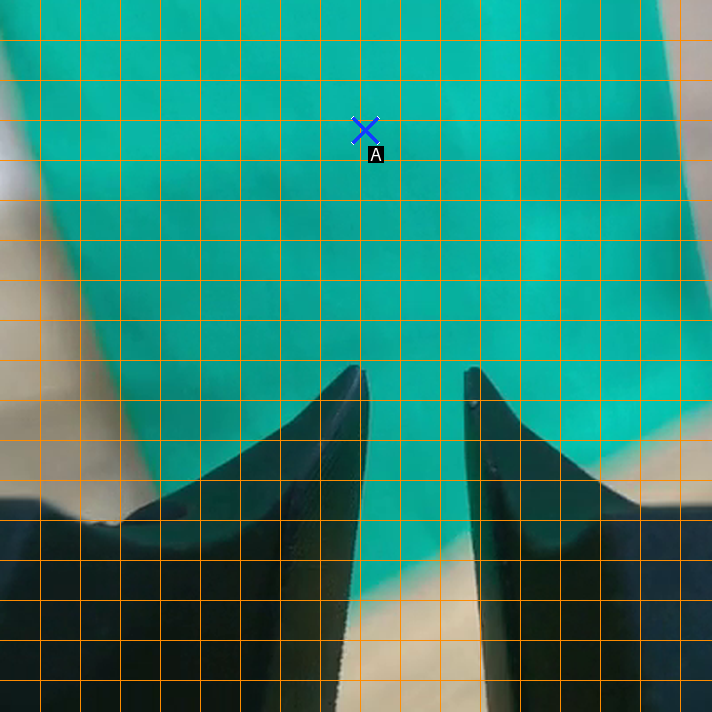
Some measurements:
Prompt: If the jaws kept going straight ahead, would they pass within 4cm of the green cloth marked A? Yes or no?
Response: yes

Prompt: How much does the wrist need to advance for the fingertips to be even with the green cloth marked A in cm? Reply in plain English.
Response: Around 9.5cm forward.

